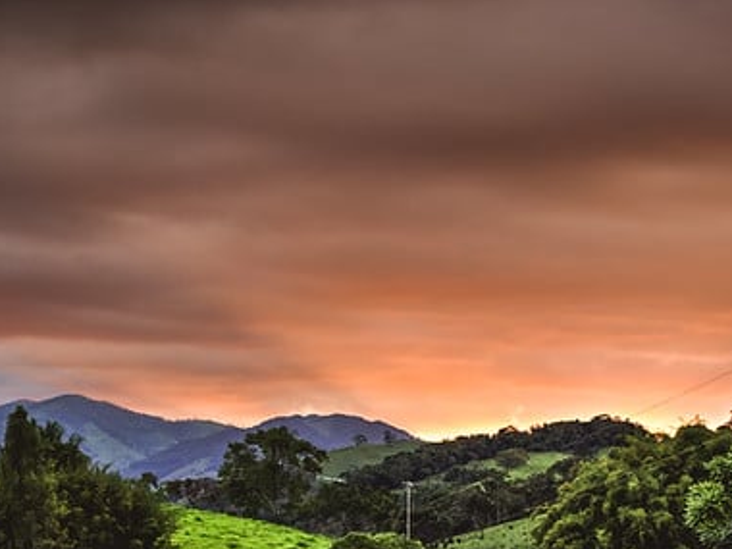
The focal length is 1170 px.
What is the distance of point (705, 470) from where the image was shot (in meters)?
57.7

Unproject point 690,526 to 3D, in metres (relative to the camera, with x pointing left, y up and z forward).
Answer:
(-14.32, -11.14, 50.85)

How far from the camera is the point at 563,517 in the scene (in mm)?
58828

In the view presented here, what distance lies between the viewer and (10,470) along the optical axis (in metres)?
44.5

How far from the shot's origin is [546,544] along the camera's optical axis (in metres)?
59.1

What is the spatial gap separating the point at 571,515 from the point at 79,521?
35.1 m

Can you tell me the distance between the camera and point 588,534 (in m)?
57.6

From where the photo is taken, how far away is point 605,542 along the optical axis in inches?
2196

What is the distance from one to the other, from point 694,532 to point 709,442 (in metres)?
5.80

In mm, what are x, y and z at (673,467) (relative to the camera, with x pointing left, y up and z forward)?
(-15748, -9891, 59313)

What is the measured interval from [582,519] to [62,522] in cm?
3589

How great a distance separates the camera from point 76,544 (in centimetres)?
7603

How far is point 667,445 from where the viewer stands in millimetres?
61126

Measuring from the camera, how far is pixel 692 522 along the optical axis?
47.7 metres

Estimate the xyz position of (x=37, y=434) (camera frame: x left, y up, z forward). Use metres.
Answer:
(13.54, -6.61, 47.68)
